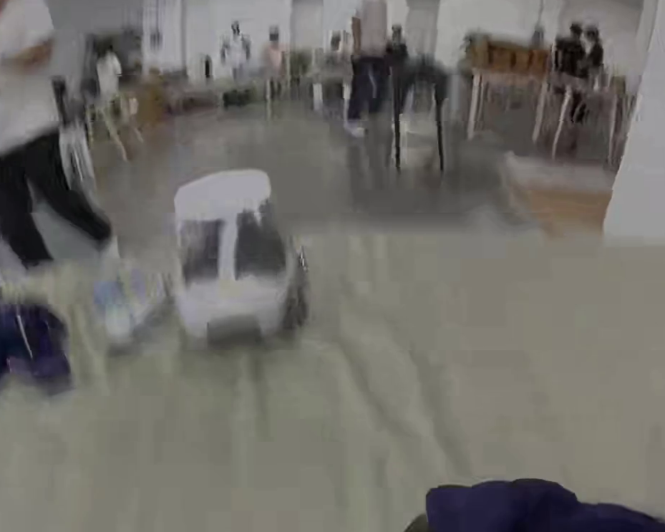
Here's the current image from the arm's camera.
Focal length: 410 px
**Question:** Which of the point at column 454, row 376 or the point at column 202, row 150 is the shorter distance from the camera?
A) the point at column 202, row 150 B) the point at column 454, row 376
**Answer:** B

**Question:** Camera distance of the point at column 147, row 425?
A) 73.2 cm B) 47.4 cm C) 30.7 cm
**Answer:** B

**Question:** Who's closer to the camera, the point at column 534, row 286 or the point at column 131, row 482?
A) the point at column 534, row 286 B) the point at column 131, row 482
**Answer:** B

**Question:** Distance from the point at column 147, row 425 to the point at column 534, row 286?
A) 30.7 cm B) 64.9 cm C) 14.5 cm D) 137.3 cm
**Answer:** B

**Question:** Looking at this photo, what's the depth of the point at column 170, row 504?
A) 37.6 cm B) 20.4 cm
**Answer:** A

